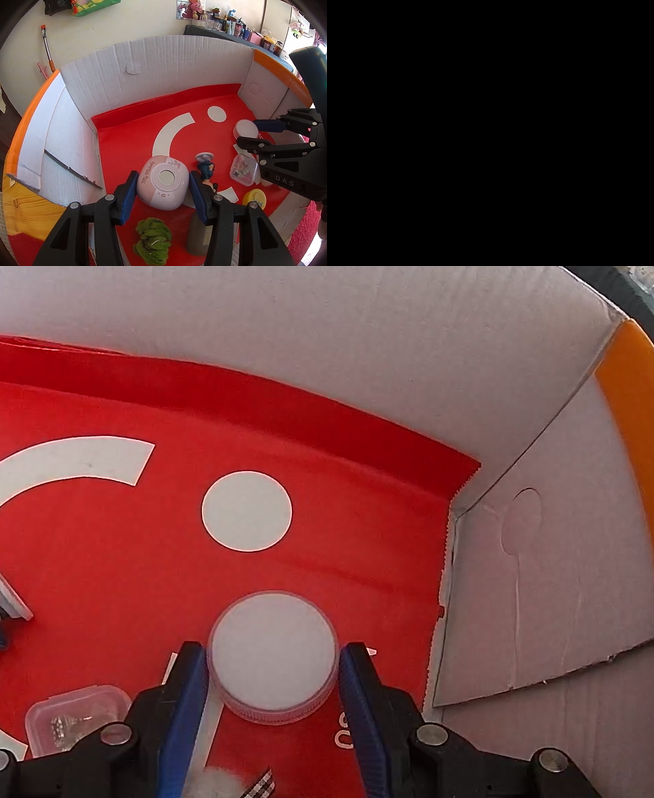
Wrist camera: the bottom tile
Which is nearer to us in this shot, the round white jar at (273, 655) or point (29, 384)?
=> the round white jar at (273, 655)
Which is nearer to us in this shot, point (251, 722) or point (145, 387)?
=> point (251, 722)
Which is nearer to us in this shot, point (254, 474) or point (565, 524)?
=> point (565, 524)
